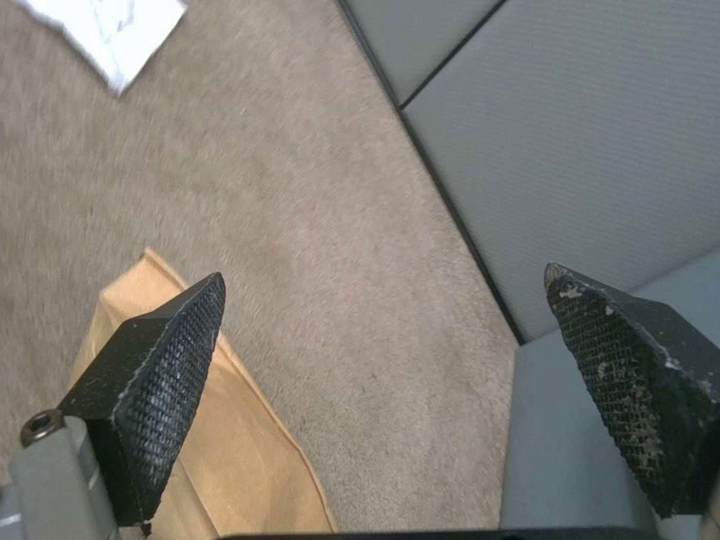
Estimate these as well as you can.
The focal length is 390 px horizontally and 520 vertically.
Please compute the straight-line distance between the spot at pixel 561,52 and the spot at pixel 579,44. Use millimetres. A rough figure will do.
23 mm
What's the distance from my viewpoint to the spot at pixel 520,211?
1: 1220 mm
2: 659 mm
2: 659 mm
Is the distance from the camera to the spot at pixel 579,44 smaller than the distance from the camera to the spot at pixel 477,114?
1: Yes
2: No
1: Yes
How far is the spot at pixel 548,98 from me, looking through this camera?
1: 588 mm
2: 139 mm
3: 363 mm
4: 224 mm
1: 588 mm
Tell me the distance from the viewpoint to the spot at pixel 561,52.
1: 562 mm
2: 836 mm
1: 562 mm
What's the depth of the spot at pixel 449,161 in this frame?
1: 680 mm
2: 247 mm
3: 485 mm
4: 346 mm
1: 680 mm
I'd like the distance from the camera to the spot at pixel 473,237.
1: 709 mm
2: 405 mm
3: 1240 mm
1: 709 mm
